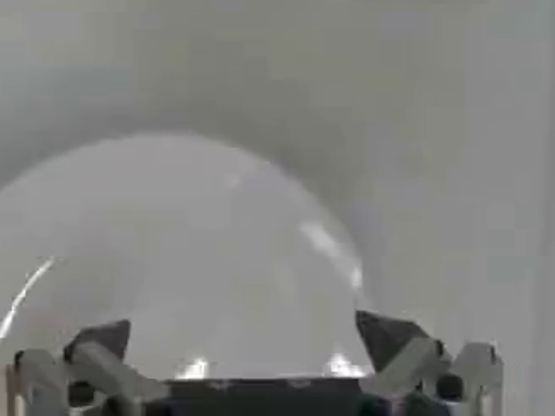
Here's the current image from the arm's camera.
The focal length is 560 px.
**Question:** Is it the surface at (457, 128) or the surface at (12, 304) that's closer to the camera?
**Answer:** the surface at (12, 304)

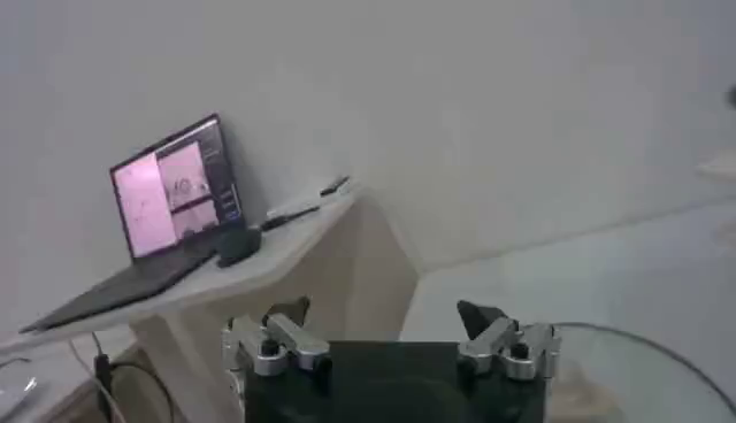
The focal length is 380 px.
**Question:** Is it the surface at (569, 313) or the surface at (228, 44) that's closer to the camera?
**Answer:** the surface at (569, 313)

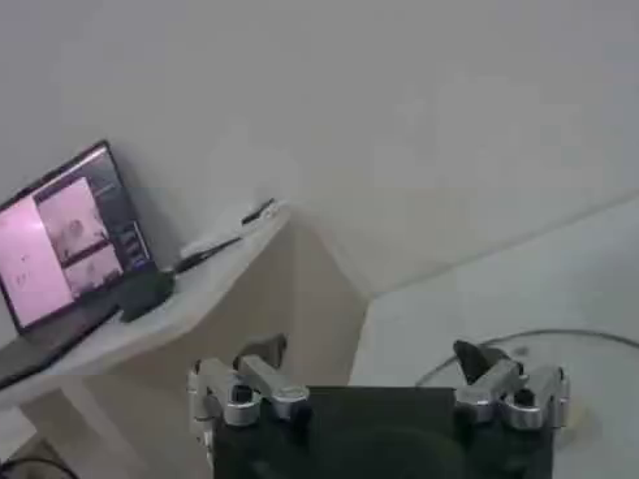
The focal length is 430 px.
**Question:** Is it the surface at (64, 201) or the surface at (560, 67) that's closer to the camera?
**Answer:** the surface at (560, 67)

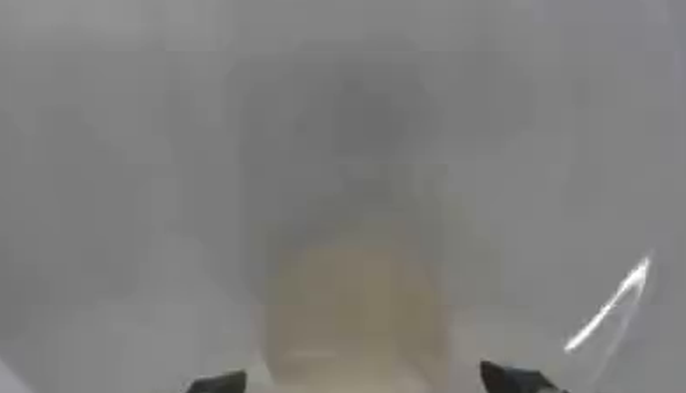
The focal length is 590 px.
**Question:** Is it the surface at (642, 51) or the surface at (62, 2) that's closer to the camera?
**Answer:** the surface at (62, 2)

